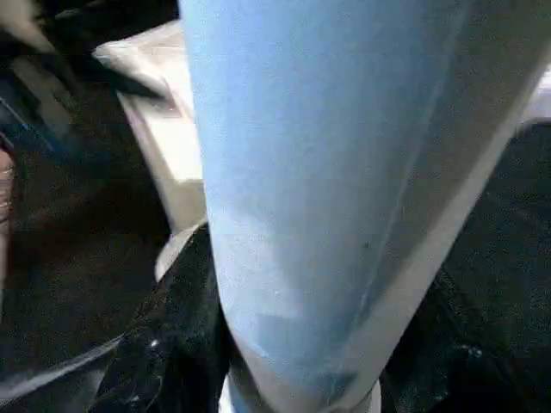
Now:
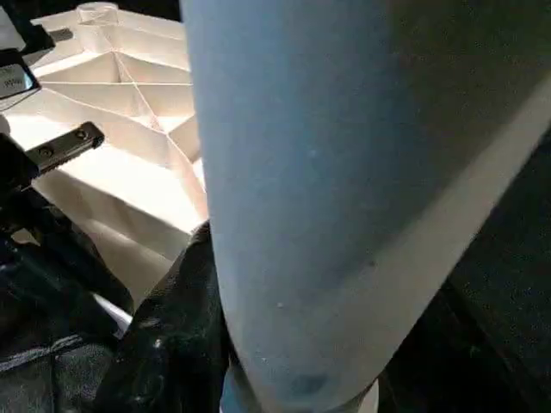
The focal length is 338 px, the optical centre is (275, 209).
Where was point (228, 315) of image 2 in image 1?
on the gripper
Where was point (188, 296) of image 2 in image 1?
on the gripper
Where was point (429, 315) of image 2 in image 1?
on the gripper
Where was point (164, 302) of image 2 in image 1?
on the gripper
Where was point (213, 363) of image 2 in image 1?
on the gripper
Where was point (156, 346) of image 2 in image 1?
on the gripper
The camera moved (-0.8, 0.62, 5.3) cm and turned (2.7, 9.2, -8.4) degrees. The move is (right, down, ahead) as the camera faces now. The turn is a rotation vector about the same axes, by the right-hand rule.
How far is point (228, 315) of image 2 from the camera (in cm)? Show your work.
In image 1: it moves with the camera, so can't triangulate
Estimated depth ~ 7.2 cm
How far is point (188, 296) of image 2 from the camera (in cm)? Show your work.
In image 1: it moves with the camera, so can't triangulate
Estimated depth ~ 6.8 cm
